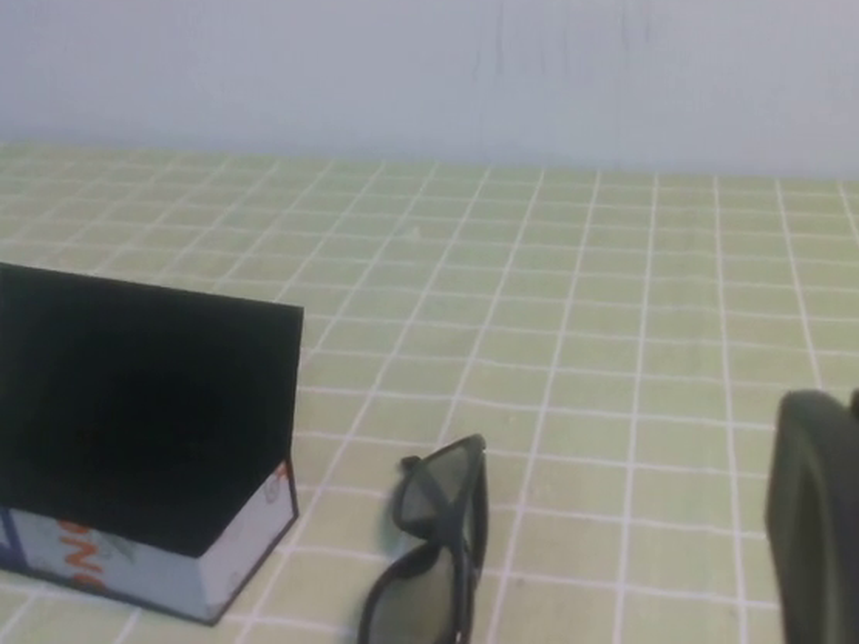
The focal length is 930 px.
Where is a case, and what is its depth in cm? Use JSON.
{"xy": [141, 430], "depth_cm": 41.9}
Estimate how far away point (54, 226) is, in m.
0.733
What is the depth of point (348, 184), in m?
0.813
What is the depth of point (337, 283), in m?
0.650
